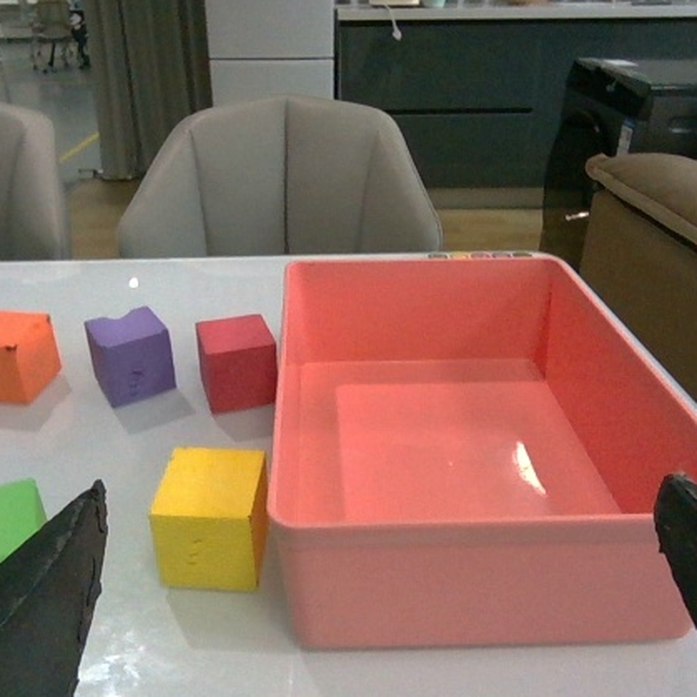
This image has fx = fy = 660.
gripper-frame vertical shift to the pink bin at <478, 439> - 25.7 centimetres down
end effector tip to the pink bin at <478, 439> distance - 44.9 centimetres
